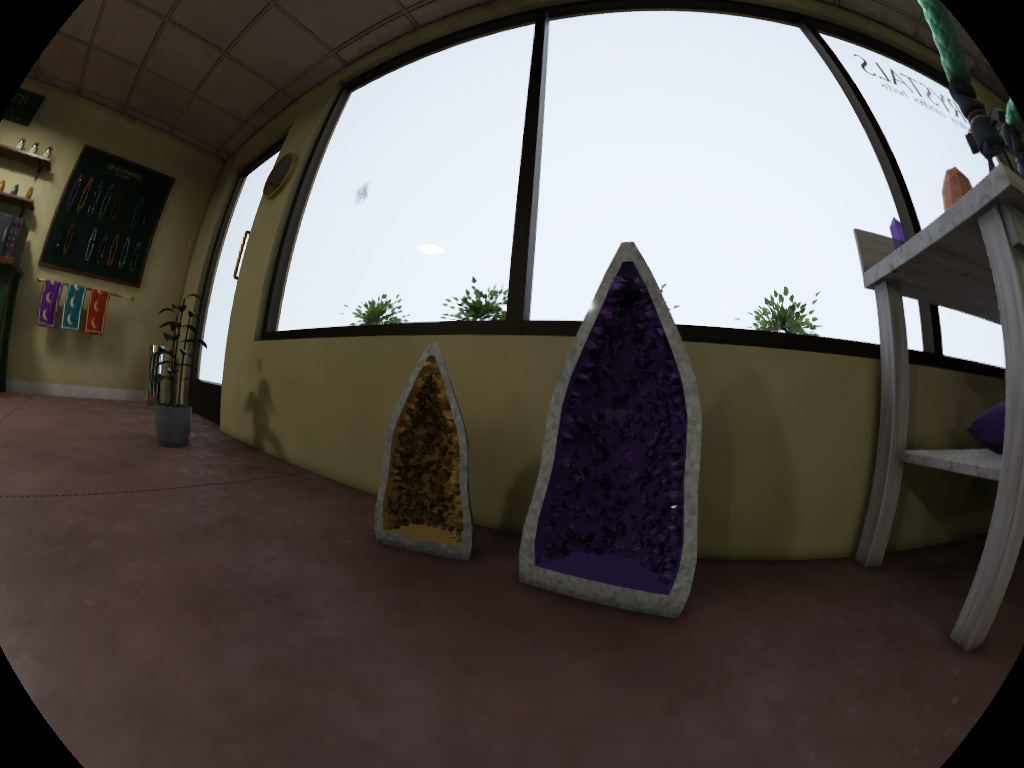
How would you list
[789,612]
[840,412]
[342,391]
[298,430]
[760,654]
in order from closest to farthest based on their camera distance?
[760,654]
[789,612]
[840,412]
[342,391]
[298,430]

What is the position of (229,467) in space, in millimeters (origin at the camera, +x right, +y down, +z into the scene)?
(-1009, 298, 925)

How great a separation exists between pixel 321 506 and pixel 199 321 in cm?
229.4

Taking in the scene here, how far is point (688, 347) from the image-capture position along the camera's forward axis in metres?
0.709

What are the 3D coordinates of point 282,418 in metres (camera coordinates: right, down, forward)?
(-0.946, 0.142, 1.209)

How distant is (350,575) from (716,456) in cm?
78.2

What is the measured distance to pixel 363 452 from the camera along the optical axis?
1.022 metres

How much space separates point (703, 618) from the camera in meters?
0.421

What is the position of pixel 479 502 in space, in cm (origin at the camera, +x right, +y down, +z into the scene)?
(-8.5, 30.9, 86.6)

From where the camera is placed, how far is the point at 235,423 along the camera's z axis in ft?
4.569

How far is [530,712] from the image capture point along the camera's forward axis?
0.256 metres

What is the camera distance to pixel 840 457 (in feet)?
1.786

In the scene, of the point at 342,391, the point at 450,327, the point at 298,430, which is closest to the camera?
the point at 450,327

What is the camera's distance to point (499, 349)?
87.4 cm

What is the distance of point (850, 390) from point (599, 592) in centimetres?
74.1

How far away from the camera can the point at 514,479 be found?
836 mm

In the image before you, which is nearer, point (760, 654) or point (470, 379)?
point (760, 654)

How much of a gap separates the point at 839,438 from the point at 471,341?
0.977 meters

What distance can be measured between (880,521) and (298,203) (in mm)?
2552

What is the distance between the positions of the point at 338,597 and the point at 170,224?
3.558 meters

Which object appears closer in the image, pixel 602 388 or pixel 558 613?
pixel 558 613

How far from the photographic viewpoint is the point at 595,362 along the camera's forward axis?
592 millimetres

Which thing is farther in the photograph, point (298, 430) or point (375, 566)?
point (298, 430)
